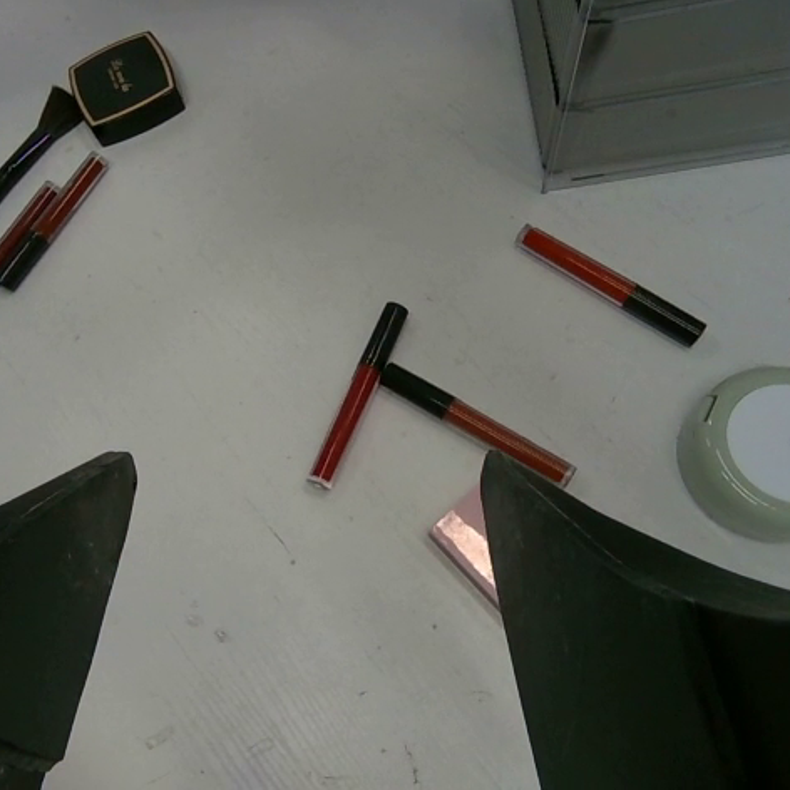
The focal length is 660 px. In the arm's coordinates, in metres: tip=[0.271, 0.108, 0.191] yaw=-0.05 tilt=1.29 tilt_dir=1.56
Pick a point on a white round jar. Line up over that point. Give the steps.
White round jar: pixel (784, 447)
Where the gripper would land: (369, 578)
Offset right in the image ≈ 0.179 m
Offset up in the image ≈ 0.048 m
Image right, in the arm's axes = (cos(yaw), sin(yaw)) = (cos(-0.05), sin(-0.05)) = (0.999, -0.050)
Image up, in the arm's axes = (-sin(yaw), cos(yaw)) = (0.050, 0.999)
Move = offset right × image right + offset up × image up = 0.179 × (0.999, -0.050) + 0.048 × (0.050, 0.999) = (0.181, 0.039) m
Target = tip + move = (0.271, 0.108) + (0.181, 0.039) = (0.452, 0.147) m
Length of the move = √(0.181² + 0.039²) = 0.185 m
Lined up already (within 0.02 m)? 0.185 ≥ 0.02, so no
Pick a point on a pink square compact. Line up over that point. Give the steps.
Pink square compact: pixel (467, 529)
Where the gripper would land: (369, 578)
Offset right in the image ≈ 0.046 m
Offset up in the image ≈ 0.020 m
Image right, in the arm's axes = (cos(yaw), sin(yaw)) = (cos(-0.05), sin(-0.05)) = (0.999, -0.050)
Image up, in the arm's axes = (-sin(yaw), cos(yaw)) = (0.050, 0.999)
Move = offset right × image right + offset up × image up = 0.046 × (0.999, -0.050) + 0.020 × (0.050, 0.999) = (0.047, 0.018) m
Target = tip + move = (0.271, 0.108) + (0.047, 0.018) = (0.318, 0.126) m
Length of the move = √(0.047² + 0.018²) = 0.050 m
Lined up already (within 0.02 m)? 0.050 ≥ 0.02, so no
